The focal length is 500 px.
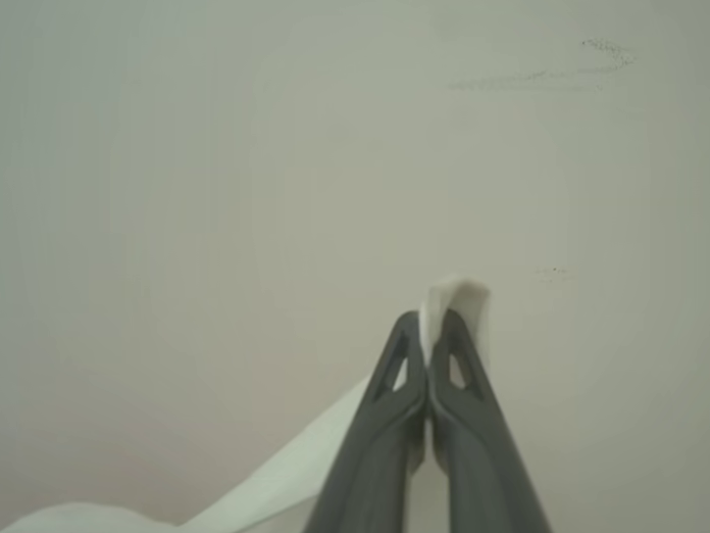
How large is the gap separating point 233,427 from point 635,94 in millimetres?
353

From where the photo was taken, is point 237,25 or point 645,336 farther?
point 237,25

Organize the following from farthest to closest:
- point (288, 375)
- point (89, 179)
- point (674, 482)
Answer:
point (89, 179), point (288, 375), point (674, 482)

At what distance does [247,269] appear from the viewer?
1.237ft

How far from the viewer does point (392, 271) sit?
1.084 ft

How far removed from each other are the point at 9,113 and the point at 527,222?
394 mm

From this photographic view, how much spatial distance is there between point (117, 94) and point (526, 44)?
11.26 inches

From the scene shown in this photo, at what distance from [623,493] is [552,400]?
0.073 meters

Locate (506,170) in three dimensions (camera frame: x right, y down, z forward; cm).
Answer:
(9.3, -5.9, 29.9)

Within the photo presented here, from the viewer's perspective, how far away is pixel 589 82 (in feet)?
0.925

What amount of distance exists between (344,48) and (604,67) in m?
0.164

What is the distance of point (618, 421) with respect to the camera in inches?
10.62

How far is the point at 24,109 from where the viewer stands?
1.389 feet

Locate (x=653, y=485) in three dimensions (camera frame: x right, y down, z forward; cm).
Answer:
(17.9, 13.2, 26.3)

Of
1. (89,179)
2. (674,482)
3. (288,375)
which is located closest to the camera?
(674,482)

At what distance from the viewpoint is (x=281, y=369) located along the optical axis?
0.365 m

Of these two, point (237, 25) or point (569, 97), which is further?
point (237, 25)

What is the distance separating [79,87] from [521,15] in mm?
314

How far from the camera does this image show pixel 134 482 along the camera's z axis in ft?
1.350

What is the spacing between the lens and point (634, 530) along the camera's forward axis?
10.54 inches

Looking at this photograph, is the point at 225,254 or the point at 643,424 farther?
the point at 225,254

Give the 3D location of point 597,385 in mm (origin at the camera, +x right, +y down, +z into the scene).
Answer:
(145, 71, 274)

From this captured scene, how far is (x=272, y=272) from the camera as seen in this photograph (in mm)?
369
